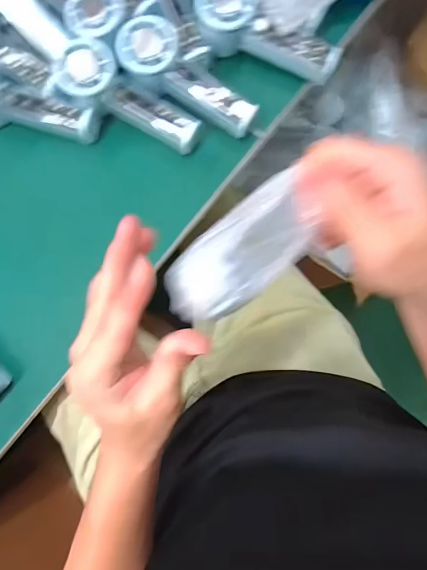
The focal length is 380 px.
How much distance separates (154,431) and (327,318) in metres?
0.306

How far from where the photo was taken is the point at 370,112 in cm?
72.8

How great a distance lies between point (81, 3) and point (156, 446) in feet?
1.419

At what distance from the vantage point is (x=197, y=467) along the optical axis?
355 millimetres

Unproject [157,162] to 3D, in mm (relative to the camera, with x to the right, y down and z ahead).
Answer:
(-68, -149, 470)

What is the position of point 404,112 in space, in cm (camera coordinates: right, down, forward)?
(35.2, -31.7, 70.7)

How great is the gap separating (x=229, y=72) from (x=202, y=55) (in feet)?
0.143

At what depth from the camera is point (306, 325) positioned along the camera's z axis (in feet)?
1.588

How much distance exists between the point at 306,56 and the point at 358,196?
0.930 feet

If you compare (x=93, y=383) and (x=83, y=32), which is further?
(x=83, y=32)

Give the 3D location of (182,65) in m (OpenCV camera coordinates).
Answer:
(-0.033, -0.232, 0.407)

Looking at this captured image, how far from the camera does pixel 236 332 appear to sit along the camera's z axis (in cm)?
50.2

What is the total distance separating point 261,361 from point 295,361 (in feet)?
0.127

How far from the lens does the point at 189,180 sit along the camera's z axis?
0.475 meters

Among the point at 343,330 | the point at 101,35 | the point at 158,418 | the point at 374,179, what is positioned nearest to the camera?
the point at 374,179

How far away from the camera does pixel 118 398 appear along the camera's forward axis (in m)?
0.226

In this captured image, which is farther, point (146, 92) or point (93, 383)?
point (146, 92)

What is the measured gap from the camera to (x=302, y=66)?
1.360 feet

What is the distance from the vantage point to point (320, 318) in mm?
485

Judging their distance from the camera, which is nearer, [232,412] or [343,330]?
[232,412]

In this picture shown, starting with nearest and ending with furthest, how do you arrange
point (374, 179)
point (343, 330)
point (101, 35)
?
1. point (374, 179)
2. point (101, 35)
3. point (343, 330)

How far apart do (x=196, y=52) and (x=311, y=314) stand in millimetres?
332

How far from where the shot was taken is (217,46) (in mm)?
416
